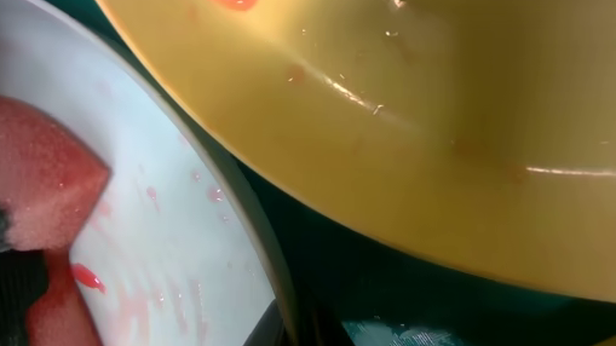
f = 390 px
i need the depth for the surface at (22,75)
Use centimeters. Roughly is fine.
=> The camera is 12 centimeters from the surface at (22,75).
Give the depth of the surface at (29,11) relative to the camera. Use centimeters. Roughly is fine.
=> 11 centimeters.
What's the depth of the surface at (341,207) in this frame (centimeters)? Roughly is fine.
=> Roughly 7 centimeters.
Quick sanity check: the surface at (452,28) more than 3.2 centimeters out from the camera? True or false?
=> true
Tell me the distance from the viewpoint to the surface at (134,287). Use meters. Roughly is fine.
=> The camera is 0.12 meters from the surface at (134,287).
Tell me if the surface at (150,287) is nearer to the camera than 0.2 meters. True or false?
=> true
